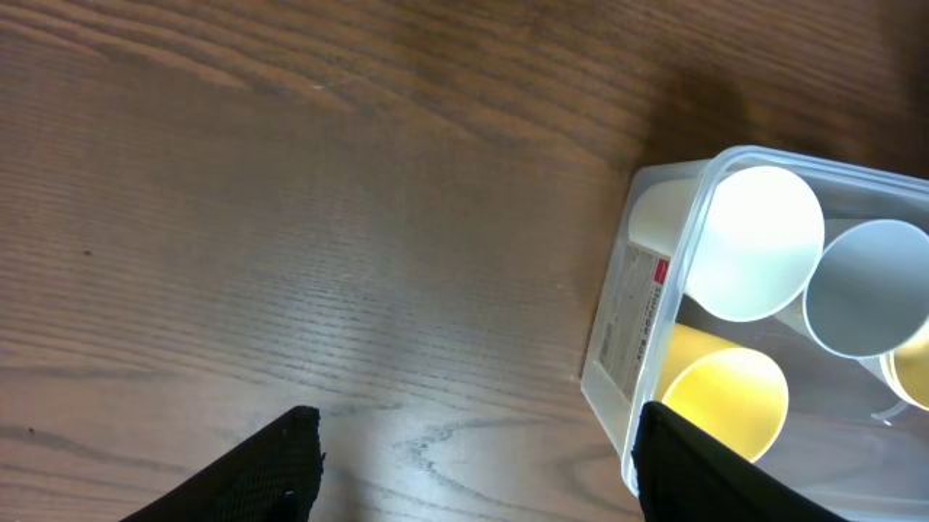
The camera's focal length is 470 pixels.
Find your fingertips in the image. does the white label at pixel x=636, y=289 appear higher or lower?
Higher.
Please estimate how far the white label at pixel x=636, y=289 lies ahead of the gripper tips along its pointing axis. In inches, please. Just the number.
6.3
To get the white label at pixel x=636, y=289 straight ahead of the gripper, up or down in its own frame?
down
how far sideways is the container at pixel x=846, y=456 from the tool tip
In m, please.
0.311 to the right
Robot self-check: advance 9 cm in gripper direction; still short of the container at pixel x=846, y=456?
Yes.
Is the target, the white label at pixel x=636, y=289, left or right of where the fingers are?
right
